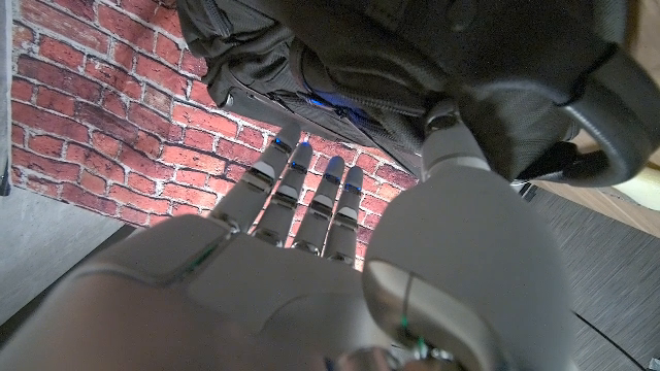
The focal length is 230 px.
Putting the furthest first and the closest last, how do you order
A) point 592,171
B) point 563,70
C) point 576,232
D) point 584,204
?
point 576,232
point 584,204
point 592,171
point 563,70

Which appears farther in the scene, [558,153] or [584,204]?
[584,204]

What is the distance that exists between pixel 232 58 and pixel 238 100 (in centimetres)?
8.5

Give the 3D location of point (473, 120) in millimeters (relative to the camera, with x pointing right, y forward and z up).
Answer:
(85, 140, 41)

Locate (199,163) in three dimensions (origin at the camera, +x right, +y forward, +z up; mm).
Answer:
(-471, 801, 97)

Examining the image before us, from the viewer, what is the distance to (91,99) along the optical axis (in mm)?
726

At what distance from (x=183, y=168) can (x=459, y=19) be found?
908 mm

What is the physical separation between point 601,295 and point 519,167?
6.491 ft

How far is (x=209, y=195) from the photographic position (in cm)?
86.3

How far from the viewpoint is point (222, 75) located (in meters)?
0.278

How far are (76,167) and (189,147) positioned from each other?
39.2cm

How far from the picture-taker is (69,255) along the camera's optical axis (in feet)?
4.165

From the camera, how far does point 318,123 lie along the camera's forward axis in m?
0.346

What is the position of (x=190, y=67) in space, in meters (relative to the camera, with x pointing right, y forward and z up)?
(-0.421, 0.670, 0.340)

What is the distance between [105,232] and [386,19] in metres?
2.070

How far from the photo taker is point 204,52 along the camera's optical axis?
284 mm

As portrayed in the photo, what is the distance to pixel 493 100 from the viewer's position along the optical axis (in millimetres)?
130

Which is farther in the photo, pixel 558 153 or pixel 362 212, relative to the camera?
pixel 362 212

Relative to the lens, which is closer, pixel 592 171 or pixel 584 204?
pixel 592 171

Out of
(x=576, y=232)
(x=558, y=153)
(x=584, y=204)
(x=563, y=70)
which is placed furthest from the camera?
(x=576, y=232)

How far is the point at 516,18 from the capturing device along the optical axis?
8.8 centimetres

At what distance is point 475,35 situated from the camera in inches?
3.62

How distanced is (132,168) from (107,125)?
0.142m
